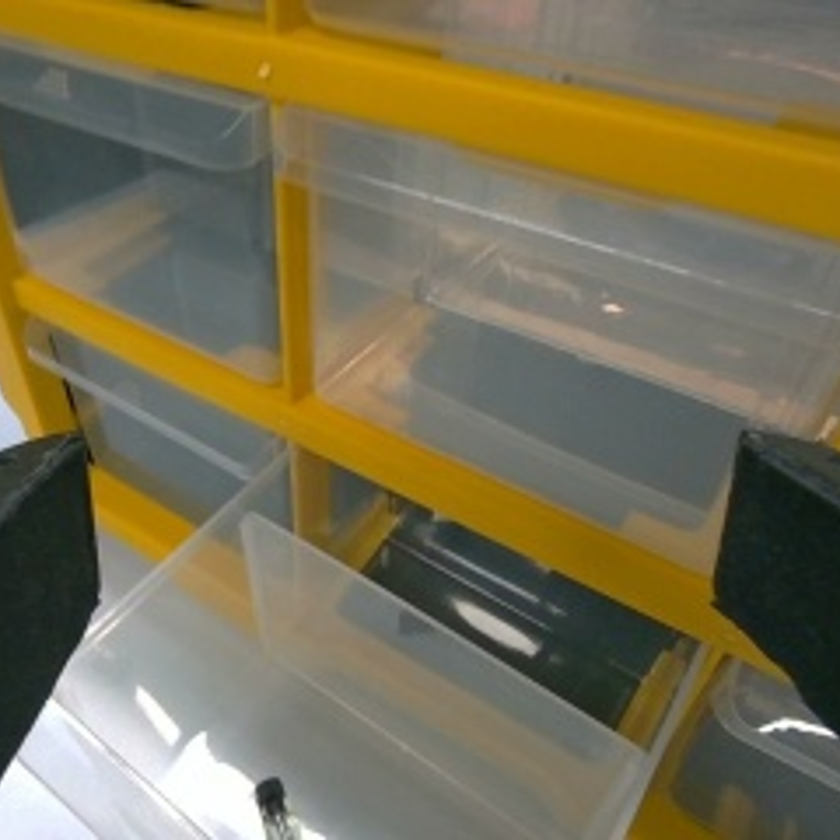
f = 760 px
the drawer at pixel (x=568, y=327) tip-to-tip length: 11.4 centimeters.
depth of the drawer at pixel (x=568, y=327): 15.7 centimeters.
